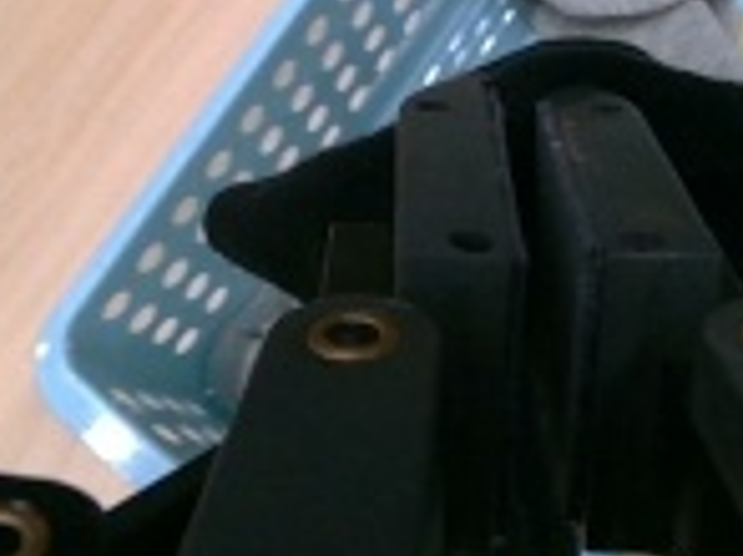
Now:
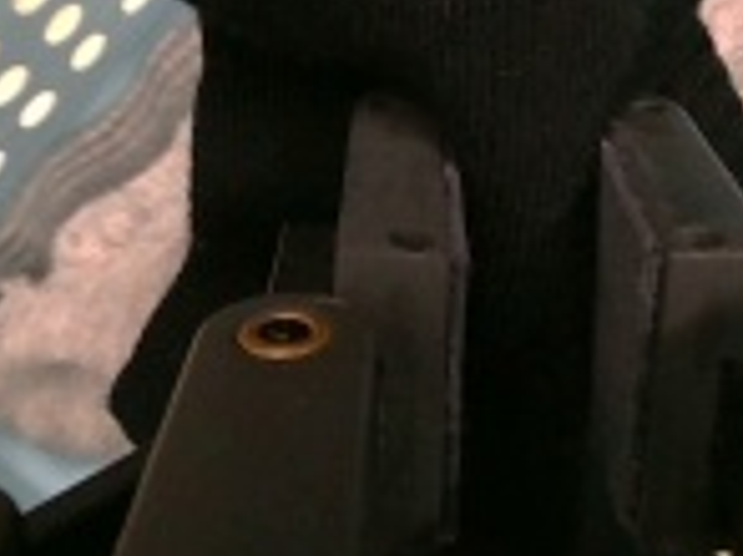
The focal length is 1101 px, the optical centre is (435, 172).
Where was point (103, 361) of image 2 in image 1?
hidden
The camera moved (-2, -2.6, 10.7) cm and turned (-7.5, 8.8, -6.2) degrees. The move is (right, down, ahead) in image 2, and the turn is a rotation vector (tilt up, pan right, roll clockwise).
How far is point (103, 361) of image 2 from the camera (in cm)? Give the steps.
In image 1: hidden, so can't triangulate
Depth by eye ≈ 20.4 cm
